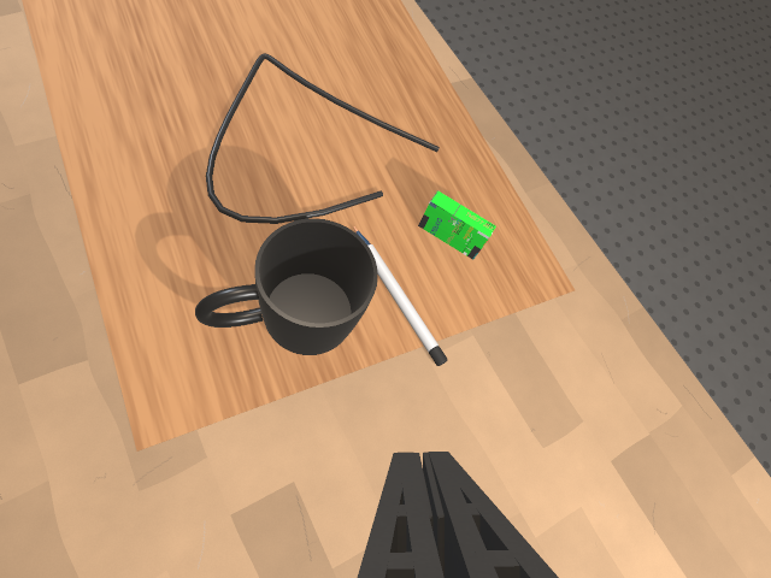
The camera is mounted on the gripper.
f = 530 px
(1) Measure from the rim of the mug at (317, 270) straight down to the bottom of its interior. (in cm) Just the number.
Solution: 7
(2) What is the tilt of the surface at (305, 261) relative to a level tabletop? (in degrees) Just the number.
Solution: 84
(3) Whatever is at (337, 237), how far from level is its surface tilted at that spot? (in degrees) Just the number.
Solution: 88
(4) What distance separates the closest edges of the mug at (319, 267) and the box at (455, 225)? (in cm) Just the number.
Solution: 9
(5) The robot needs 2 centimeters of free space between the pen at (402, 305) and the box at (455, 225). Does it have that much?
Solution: yes
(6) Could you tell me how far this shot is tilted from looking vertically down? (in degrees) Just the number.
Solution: 29
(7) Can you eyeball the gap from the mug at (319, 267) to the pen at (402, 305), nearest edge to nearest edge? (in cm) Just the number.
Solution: 3
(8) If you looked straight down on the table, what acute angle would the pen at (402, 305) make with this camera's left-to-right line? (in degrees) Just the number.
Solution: 58
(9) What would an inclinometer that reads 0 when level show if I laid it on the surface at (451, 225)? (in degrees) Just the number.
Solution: 90
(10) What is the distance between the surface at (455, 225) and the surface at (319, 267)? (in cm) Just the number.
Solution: 11
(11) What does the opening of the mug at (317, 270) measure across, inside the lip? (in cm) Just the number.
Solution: 7
